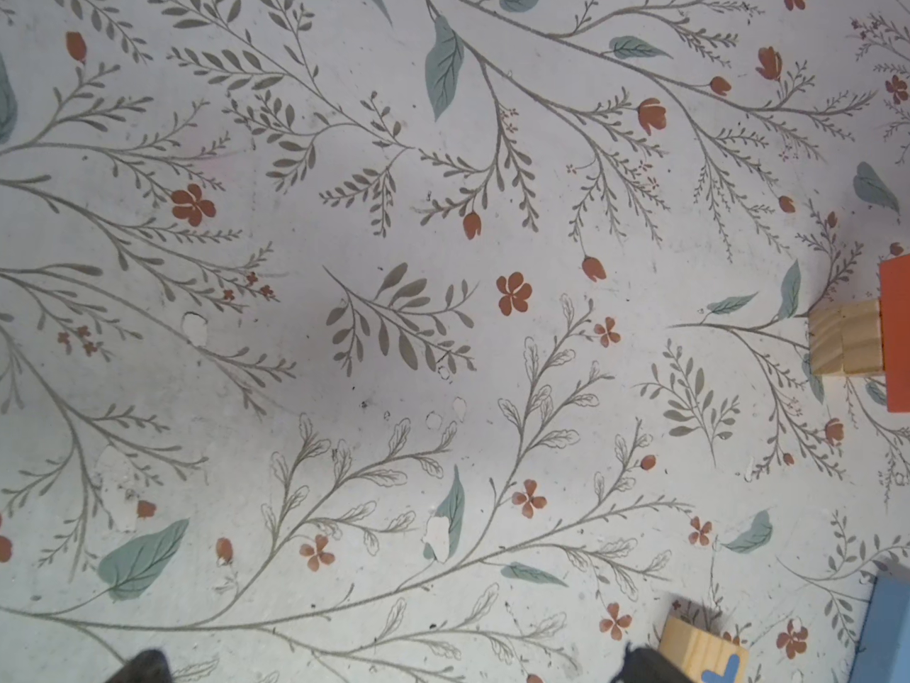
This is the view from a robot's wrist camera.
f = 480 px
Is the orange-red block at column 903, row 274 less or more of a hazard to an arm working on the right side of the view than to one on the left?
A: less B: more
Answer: B
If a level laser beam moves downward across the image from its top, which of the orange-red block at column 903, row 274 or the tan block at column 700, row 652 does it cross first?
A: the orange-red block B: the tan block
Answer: A
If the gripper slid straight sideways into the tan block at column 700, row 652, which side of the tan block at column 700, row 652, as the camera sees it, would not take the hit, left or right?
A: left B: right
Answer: B
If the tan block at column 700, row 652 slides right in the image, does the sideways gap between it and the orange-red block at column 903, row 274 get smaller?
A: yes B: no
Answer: A
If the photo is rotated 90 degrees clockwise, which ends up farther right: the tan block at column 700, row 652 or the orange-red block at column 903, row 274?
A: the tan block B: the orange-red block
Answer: B
